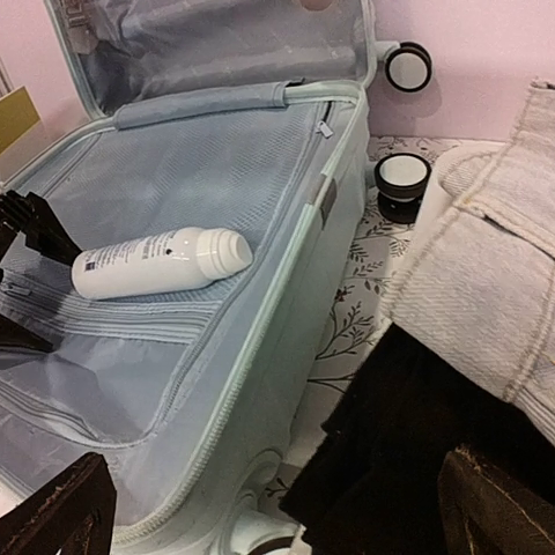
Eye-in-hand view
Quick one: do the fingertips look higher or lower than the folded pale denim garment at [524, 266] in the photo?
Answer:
In the photo, the fingertips appear lower than the folded pale denim garment at [524, 266].
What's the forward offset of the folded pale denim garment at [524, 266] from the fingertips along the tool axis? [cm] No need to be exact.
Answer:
Something like 2 cm.
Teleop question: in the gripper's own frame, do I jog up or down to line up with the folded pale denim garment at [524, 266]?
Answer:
It's up.
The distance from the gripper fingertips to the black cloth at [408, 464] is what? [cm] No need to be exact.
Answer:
About 4 cm.
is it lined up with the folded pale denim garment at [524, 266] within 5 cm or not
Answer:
Nope.
